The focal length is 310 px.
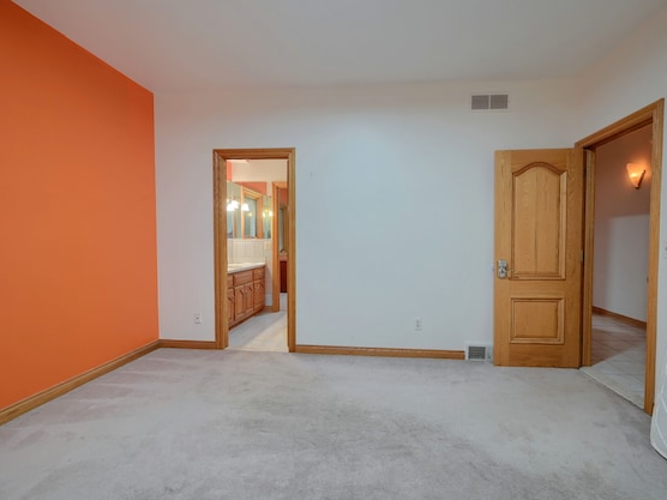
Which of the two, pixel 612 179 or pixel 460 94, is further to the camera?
pixel 612 179

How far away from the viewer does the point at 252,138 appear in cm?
342

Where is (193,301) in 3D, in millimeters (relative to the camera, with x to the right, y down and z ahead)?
(-1536, 570, 3559)

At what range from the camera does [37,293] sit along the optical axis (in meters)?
2.39

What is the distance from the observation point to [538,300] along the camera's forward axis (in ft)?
9.63

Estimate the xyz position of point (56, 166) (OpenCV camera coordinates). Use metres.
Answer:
(-2.13, -0.65, 2.53)

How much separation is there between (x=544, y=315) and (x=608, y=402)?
839mm

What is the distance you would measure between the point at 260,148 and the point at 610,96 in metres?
3.20

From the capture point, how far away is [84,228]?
275 cm

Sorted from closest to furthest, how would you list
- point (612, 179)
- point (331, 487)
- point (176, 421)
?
point (331, 487)
point (176, 421)
point (612, 179)

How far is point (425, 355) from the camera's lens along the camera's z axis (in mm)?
3215

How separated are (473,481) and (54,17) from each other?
3995mm

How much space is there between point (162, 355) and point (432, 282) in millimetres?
2917

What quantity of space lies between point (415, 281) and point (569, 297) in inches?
56.4

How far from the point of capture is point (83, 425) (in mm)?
2138

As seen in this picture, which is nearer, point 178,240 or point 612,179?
point 178,240

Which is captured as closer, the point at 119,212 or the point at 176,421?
the point at 176,421

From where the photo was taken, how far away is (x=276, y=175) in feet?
18.6

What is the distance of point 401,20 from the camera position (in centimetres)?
225

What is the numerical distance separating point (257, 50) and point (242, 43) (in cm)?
13

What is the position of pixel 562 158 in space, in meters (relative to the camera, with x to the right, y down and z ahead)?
(2.14, -0.85, 2.85)

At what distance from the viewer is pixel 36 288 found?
2.39 meters

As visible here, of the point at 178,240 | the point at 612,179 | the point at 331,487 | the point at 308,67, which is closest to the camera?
the point at 331,487
